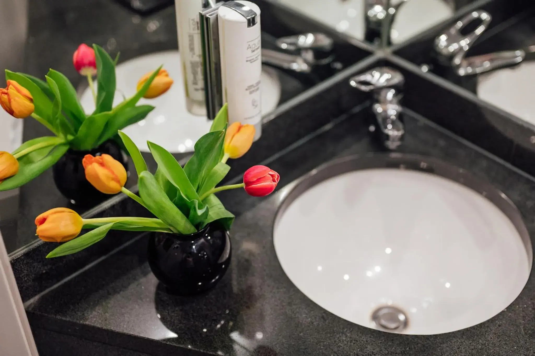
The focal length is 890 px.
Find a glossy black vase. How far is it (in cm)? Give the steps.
Position in the image: (190, 259)
Endpoints: (150, 267), (230, 250)
Apparent size = sqrt((230 - 150)^2 + (267 - 250)^2) = 82 px
Real size ≈ 12.2 cm
Depth = focal length * real size / apparent size = 890 * 12.2 / 82 = 132.4 cm
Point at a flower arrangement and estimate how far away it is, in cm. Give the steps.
Position in the image: (163, 190)
Endpoints: (37, 233), (266, 167)
Apparent size = sqrt((266 - 37)^2 + (233 - 167)^2) = 238 px
Real size ≈ 34.2 cm
Depth = focal length * real size / apparent size = 890 * 34.2 / 238 = 127.9 cm
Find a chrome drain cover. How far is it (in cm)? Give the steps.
Position in the image: (389, 318)
Endpoints: (372, 314), (407, 323)
Apparent size = sqrt((407 - 372)^2 + (323 - 314)^2) = 36 px
Real size ≈ 6.1 cm
Depth = focal length * real size / apparent size = 890 * 6.1 / 36 = 150.8 cm
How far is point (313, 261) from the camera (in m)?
1.553
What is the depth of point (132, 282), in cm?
142.3
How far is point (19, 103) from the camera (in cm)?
126.2
